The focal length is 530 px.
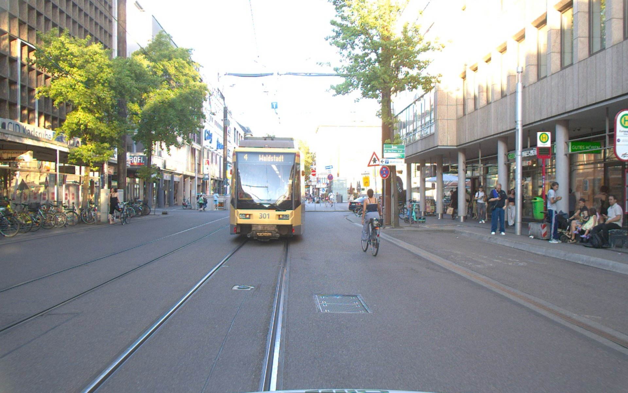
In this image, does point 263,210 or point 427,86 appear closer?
point 263,210

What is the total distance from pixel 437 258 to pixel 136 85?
1902 cm

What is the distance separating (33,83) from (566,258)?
27622mm

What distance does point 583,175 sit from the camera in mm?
23058

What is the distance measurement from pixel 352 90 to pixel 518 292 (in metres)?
16.0

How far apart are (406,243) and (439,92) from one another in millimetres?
12950

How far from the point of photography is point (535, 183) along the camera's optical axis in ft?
109

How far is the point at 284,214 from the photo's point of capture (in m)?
16.0

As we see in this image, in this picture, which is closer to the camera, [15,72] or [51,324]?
[51,324]

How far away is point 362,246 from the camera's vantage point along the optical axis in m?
16.4

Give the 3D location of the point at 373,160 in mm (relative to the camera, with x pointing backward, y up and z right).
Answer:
(-26746, 1582, 2728)

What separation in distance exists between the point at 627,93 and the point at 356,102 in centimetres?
1403

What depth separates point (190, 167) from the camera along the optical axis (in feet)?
239

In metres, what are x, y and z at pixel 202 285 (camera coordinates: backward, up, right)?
(-9.21, -1.54, -2.04)

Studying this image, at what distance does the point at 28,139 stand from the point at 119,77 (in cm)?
467

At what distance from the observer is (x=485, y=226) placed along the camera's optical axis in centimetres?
2401

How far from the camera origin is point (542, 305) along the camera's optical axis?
7.91 m

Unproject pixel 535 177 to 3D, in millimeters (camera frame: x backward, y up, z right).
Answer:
(-33199, 942, 13592)

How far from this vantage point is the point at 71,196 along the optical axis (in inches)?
1384

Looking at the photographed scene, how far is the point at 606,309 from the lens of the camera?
24.4ft

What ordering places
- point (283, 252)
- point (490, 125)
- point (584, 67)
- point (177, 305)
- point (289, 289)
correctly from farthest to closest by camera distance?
point (490, 125)
point (584, 67)
point (283, 252)
point (289, 289)
point (177, 305)

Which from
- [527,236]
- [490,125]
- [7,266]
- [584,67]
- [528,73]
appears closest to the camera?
[7,266]

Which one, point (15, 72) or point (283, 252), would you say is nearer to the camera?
point (283, 252)
